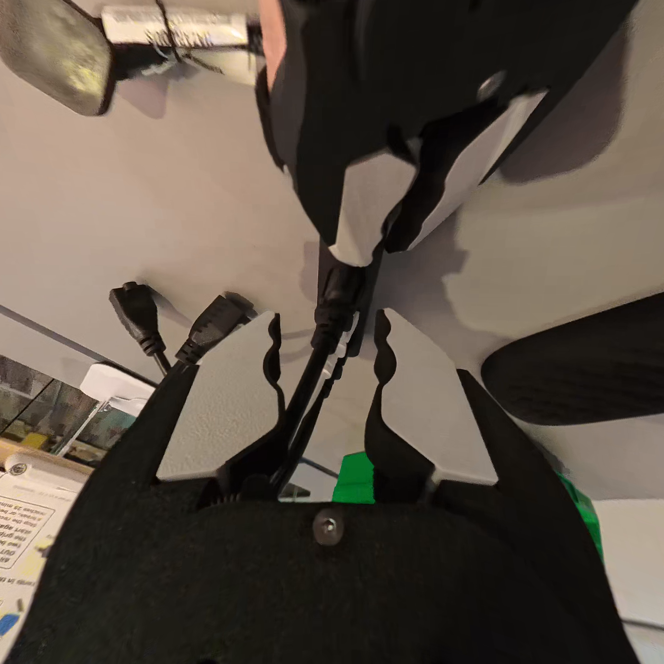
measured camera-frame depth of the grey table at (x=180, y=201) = 19.0 centimetres.
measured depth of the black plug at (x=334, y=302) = 15.6 centimetres.
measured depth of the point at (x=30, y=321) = 34.1 centimetres.
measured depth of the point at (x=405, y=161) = 8.3 centimetres.
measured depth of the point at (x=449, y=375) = 9.0 centimetres.
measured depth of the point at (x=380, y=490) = 37.3 centimetres.
